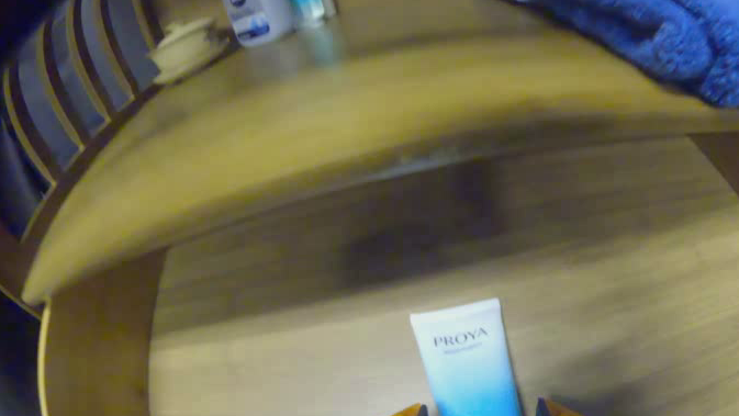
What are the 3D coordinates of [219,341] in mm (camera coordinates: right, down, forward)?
(-112, 96, 222)

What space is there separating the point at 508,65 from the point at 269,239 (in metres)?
0.208

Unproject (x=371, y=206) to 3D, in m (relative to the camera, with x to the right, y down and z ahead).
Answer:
(0.001, -0.001, 0.253)

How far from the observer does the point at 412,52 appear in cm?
16.1

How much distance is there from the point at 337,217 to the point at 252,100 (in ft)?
0.388

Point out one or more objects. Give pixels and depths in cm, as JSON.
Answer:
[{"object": "single tube", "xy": [473, 392], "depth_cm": 14.1}, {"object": "countertop", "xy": [342, 130], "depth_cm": 11.7}]

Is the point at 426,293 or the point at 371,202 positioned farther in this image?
the point at 371,202

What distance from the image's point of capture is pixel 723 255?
0.143 meters

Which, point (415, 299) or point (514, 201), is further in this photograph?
point (514, 201)

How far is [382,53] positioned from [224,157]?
9.6 centimetres

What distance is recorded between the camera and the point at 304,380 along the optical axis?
183 millimetres

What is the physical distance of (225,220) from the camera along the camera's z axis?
0.114 meters

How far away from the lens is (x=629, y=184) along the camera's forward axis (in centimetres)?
20.0

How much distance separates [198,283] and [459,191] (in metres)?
0.218

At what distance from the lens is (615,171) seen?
21.1 centimetres

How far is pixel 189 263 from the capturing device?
285 mm

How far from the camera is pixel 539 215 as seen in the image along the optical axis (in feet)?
0.675
